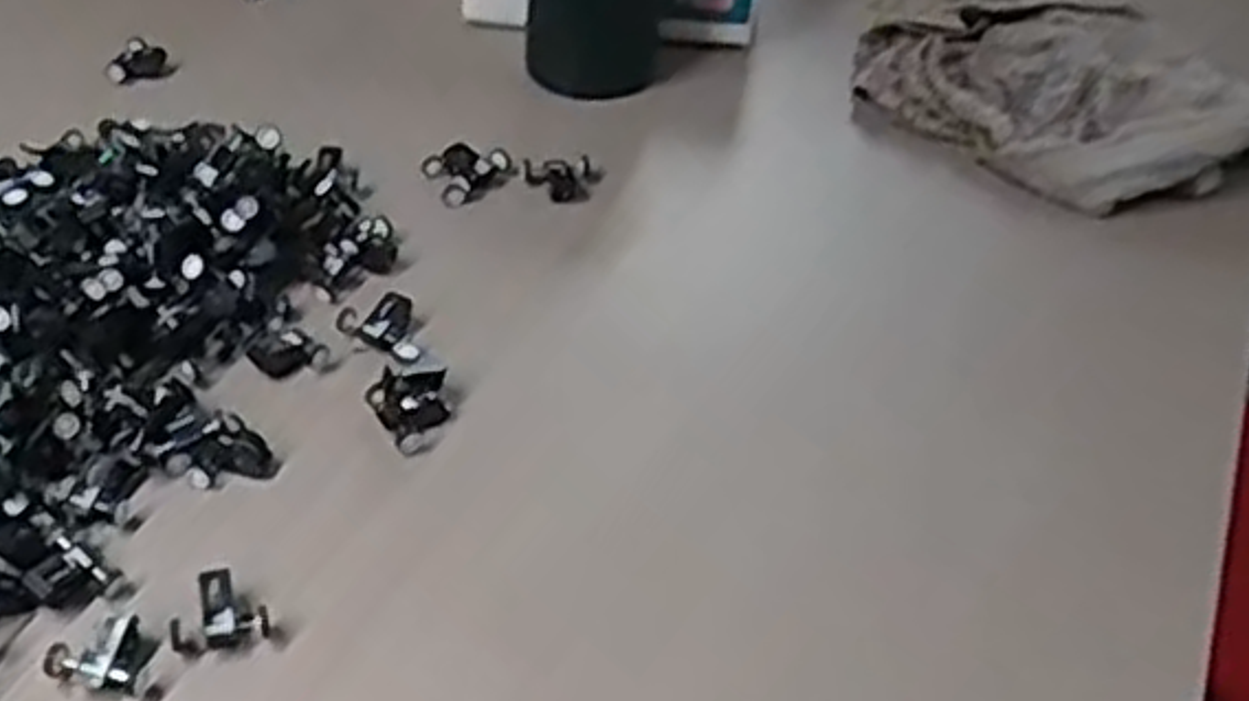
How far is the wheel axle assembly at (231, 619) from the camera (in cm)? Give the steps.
Endpoints: (168, 627), (280, 627)
Actual span ≈ 3.6 cm
Apparent span = 280 - 168 = 112 px
Focal length ≈ 1350 px
Distance = focal length · actual span / apparent span = 1350 · 3.6 / 112 = 43.4 cm
